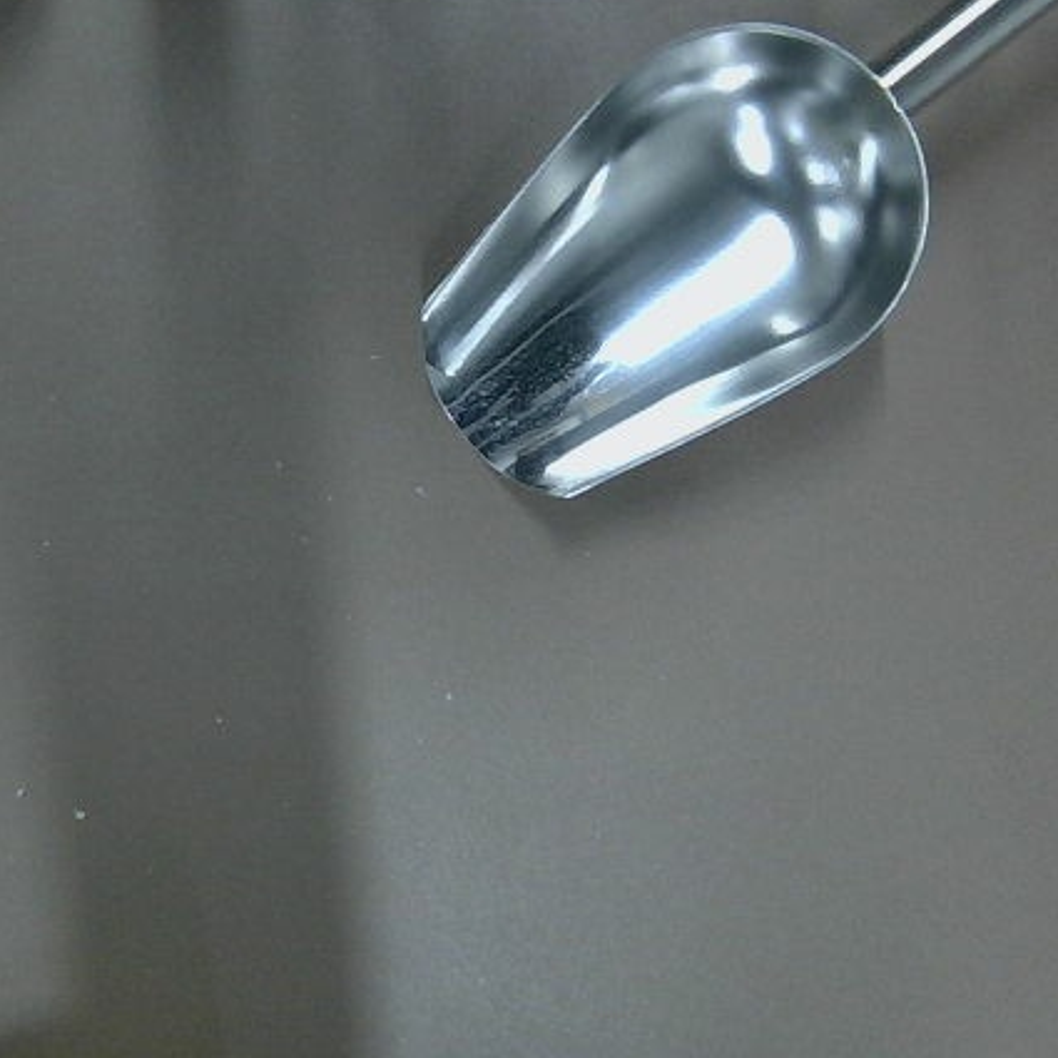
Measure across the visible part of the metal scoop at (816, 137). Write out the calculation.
True span ≈ 8.0 cm
Edge pixels: (725, 28), (916, 258)
Span in pixels = sqrt((916 - 725)^2 + (258 - 28)^2) = 299 px
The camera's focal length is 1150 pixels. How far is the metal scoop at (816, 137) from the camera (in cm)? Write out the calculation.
Depth = focal length * true span / span in pixels = 1150 * 8.0 / 299 = 30.8 cm
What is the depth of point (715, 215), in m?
0.323
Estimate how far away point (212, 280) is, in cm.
34.9
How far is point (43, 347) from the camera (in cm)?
35.0
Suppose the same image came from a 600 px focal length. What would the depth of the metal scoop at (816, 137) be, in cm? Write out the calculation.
Depth = focal length * true span / span in pixels = 600 * 8.0 / 299 = 16.1 cm
